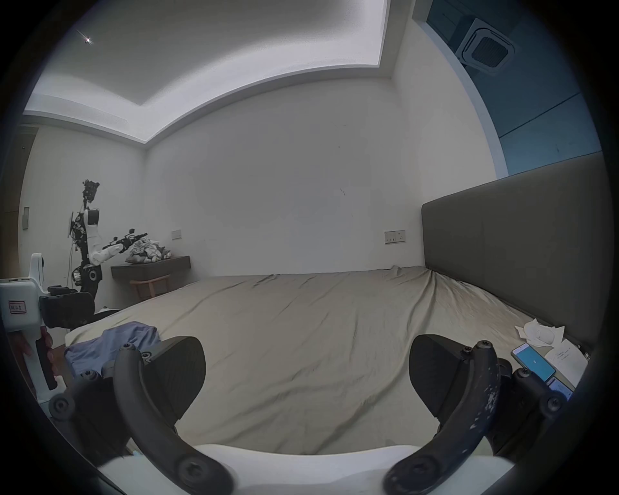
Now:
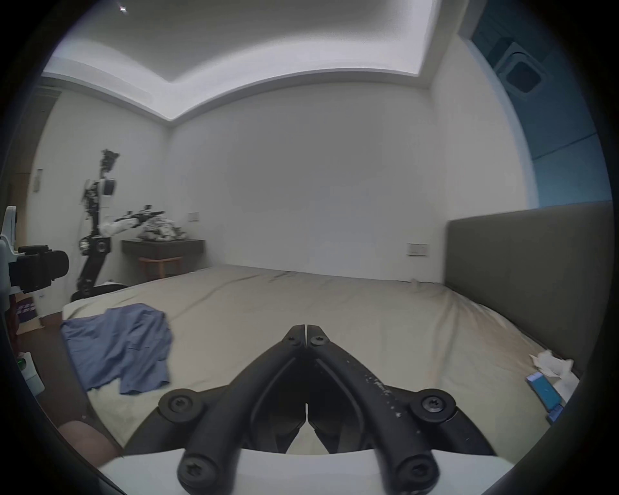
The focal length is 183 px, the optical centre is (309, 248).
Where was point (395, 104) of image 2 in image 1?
[356, 98]
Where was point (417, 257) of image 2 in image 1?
[395, 243]
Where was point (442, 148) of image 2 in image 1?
[408, 133]
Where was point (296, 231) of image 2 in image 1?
[274, 235]
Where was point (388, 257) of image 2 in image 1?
[366, 248]
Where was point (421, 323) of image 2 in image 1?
[397, 308]
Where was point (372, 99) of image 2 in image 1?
[332, 96]
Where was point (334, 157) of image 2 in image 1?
[301, 159]
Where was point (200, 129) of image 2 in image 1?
[172, 148]
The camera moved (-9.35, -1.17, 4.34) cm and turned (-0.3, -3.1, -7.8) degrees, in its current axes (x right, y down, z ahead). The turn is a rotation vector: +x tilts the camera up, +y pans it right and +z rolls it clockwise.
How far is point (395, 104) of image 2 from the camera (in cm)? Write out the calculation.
Match in image 1: (356, 98)
Lens distortion: too large to triangulate
Depth by eye ~ 120.8 cm
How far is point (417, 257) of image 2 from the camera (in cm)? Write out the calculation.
Match in image 1: (395, 243)
Lens distortion: too large to triangulate
Depth by eye ~ 129.2 cm
